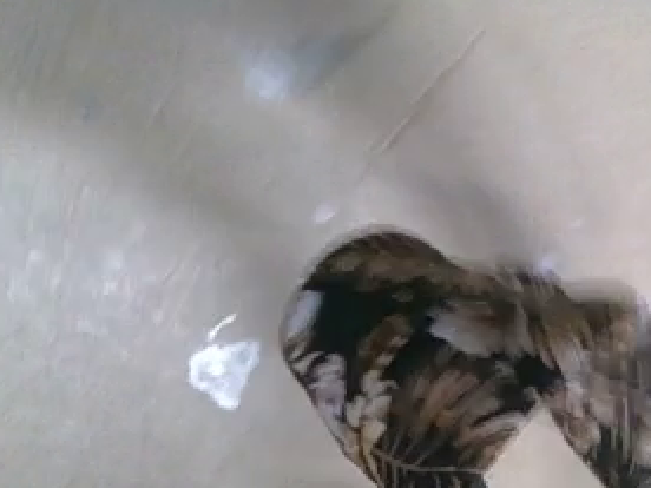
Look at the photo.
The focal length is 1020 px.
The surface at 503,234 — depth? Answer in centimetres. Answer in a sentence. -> The camera sees the surface at 503,234 at a depth of 24.8 centimetres.
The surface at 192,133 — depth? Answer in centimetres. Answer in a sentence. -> The camera sees the surface at 192,133 at a depth of 21.0 centimetres.
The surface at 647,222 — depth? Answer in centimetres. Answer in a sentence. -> The camera sees the surface at 647,222 at a depth of 26.4 centimetres.
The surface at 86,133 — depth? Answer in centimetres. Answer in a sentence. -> The camera sees the surface at 86,133 at a depth of 20.2 centimetres.
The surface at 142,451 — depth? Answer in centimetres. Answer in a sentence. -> The camera sees the surface at 142,451 at a depth of 23.3 centimetres.
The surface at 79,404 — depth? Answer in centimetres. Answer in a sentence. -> The camera sees the surface at 79,404 at a depth of 22.3 centimetres.
